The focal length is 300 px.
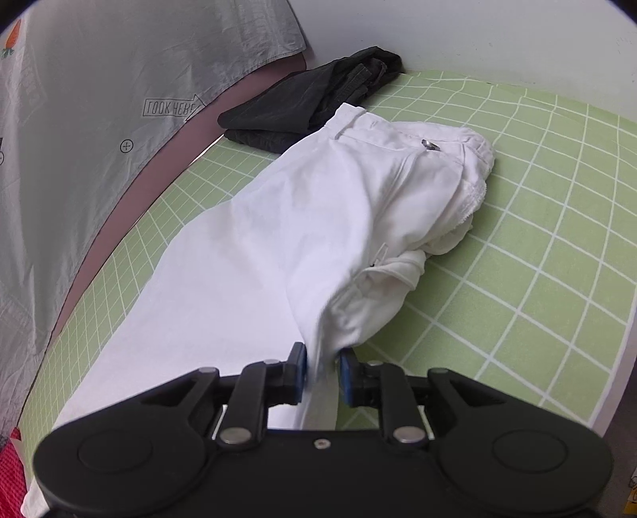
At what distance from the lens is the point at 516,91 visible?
281 millimetres

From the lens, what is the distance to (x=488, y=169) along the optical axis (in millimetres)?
214

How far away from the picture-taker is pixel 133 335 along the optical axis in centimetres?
27.4

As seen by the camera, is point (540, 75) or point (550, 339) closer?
point (550, 339)

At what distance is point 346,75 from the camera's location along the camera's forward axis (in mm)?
357

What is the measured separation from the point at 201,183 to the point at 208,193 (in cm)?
5.2

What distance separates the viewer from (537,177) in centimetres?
21.1

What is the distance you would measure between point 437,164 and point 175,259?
264 mm

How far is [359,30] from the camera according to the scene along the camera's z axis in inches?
15.37

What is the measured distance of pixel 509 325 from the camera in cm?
16.7

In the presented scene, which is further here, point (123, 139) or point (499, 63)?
point (123, 139)

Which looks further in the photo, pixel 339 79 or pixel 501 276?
pixel 339 79

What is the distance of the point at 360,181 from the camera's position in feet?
0.583

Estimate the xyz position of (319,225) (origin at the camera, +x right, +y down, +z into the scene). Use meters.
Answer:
(-0.003, -0.029, 0.176)

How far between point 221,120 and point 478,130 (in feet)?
1.451

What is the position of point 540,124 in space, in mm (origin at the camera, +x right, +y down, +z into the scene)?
(245, -170, 239)

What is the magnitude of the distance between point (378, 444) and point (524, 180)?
0.265 metres

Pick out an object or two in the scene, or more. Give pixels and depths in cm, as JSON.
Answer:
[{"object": "white trousers", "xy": [318, 222], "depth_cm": 17.7}, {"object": "green mat", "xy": [537, 248], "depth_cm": 18.3}]
